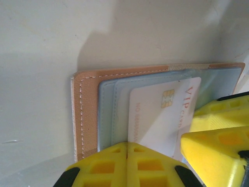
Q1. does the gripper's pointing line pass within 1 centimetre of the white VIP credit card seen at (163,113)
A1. Nope.

